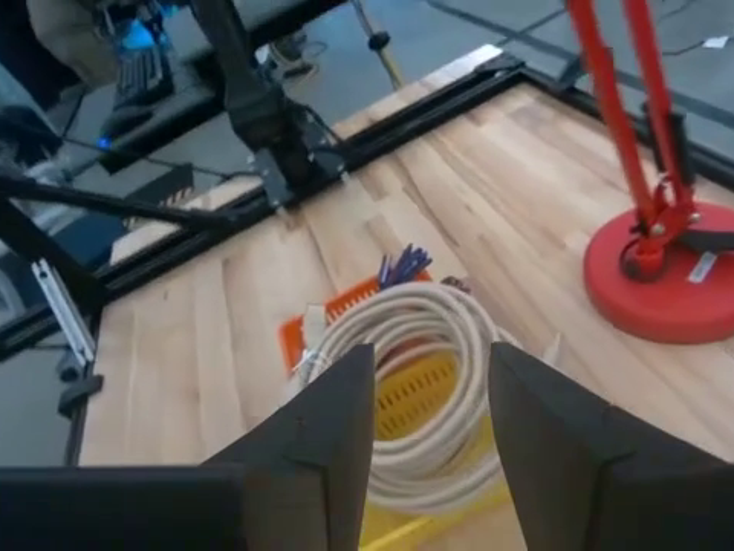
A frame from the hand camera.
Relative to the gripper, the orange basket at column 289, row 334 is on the left.
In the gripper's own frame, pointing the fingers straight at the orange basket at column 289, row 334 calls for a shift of 10.6 centimetres left and 15.9 centimetres down.
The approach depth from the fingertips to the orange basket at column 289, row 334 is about 32.9 centimetres.
